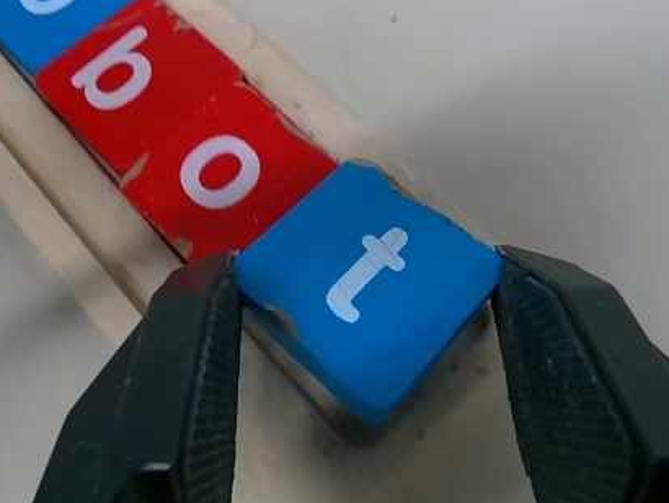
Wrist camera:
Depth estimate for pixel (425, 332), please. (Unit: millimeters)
93 mm
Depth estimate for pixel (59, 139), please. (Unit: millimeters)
125 mm
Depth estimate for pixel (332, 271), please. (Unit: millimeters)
97 mm
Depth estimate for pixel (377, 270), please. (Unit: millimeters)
97 mm
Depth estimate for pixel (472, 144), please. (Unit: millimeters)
126 mm
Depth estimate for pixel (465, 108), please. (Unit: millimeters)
129 mm
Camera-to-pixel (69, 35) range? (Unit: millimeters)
129 mm
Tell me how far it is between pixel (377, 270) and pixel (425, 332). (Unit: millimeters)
12 mm
